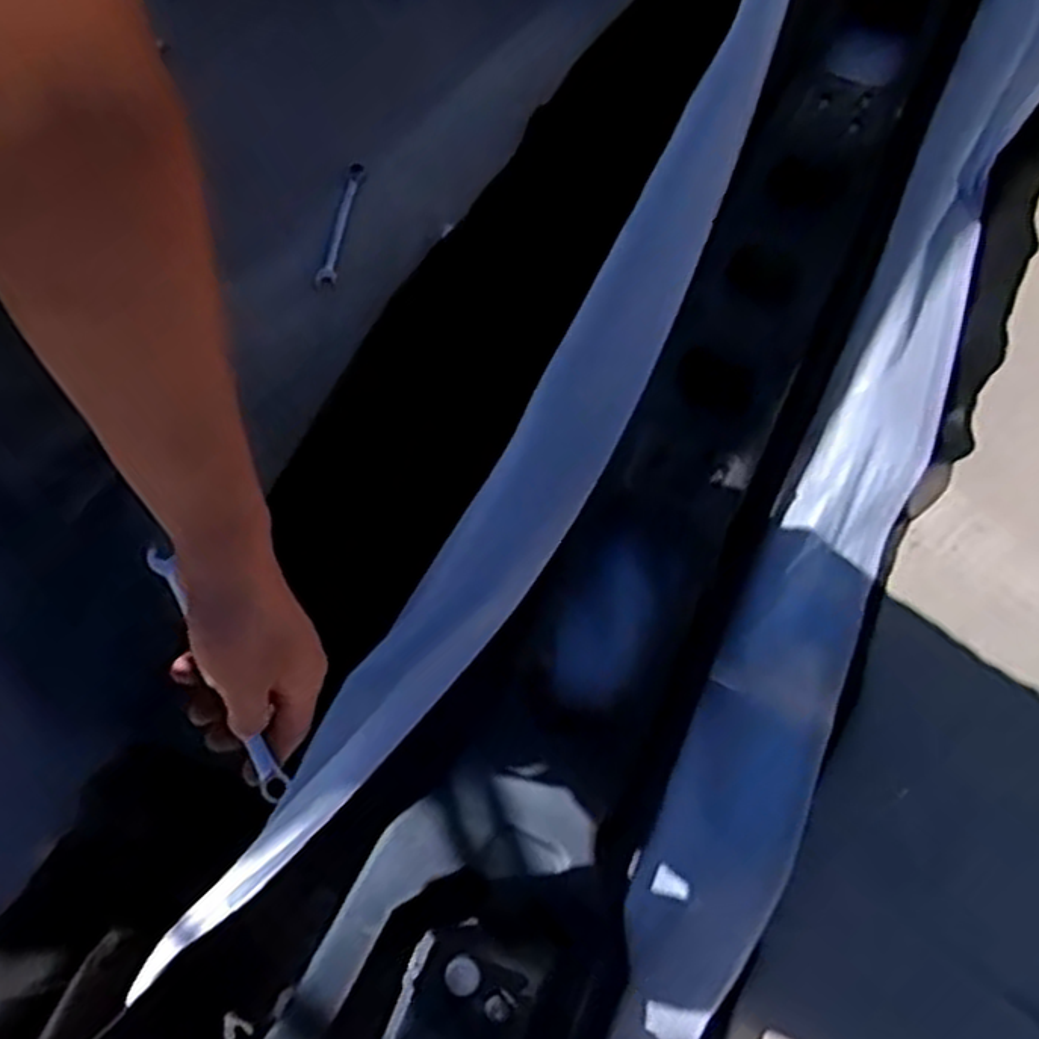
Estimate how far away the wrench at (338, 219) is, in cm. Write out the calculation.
Edges: (356, 163), (322, 288)
Physical size across the view ≈ 16.1 cm
Size in the image = √((356 - 322)² + (288 - 163)²) = 130 px
Focal length ≈ 1010 px
Depth = focal length · physical size / size in the image = 1010 · 16.1 / 130 = 125.1 cm
